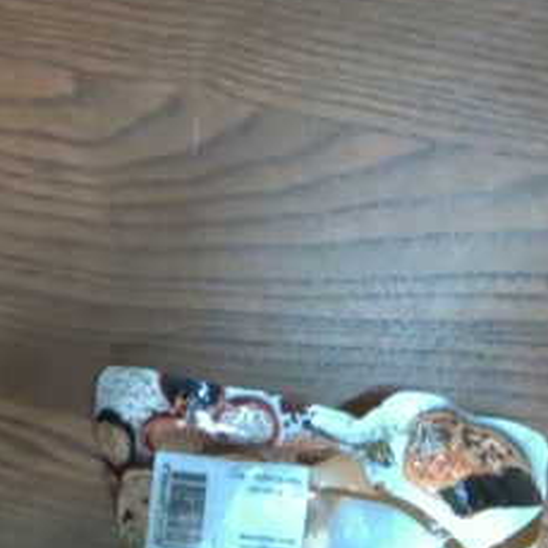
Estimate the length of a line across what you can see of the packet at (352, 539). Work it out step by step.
True size ≈ 13.2 cm
Edge pixels: (123, 539), (537, 539)
Apparent size = 537 - 123 = 414 px
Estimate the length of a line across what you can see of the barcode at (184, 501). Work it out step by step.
True size ≈ 2.3 cm
Edge pixels: (179, 546), (188, 472)
Apparent size = sqrt((188 - 179)^2 + (546 - 472)^2) = 75 px
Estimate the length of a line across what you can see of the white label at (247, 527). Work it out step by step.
True size ≈ 4.8 cm
Edge pixels: (151, 517), (303, 533)
Apparent size = sqrt((303 - 151)^2 + (533 - 517)^2) = 153 px
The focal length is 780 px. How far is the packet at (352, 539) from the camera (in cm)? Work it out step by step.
Distance = focal length * true size / apparent size = 780 * 13.2 / 414 = 24.9 cm
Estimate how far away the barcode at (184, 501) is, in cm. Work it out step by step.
Distance = focal length * true size / apparent size = 780 * 2.3 / 75 = 23.9 cm
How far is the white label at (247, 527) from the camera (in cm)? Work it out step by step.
Distance = focal length * true size / apparent size = 780 * 4.8 / 153 = 24.5 cm
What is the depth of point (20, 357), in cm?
28.1
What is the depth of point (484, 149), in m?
0.279
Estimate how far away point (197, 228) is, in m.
0.282
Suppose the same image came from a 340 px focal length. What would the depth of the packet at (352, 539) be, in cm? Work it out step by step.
Distance = focal length * true size / apparent size = 340 * 13.2 / 414 = 10.8 cm
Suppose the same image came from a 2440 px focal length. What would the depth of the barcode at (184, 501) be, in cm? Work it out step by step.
Distance = focal length * true size / apparent size = 2440 * 2.3 / 75 = 74.8 cm
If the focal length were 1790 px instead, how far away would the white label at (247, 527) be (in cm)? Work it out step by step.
Distance = focal length * true size / apparent size = 1790 * 4.8 / 153 = 56.2 cm
